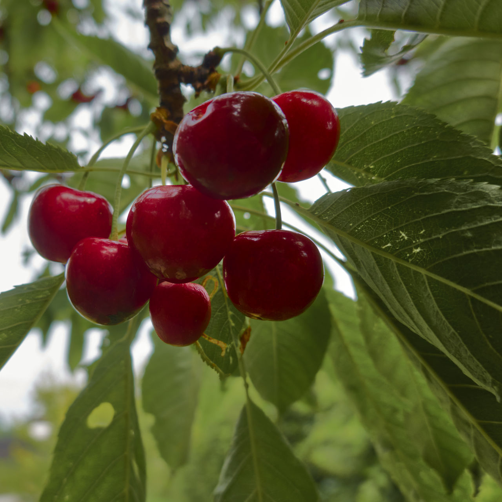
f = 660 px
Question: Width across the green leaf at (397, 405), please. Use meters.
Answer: 0.042 m.

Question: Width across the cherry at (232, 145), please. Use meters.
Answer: 0.023 m.

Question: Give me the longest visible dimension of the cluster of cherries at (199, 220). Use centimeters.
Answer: 6.9 cm.

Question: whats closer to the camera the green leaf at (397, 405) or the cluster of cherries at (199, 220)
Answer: The cluster of cherries.

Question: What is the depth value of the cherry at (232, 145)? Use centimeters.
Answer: 12.7 cm.

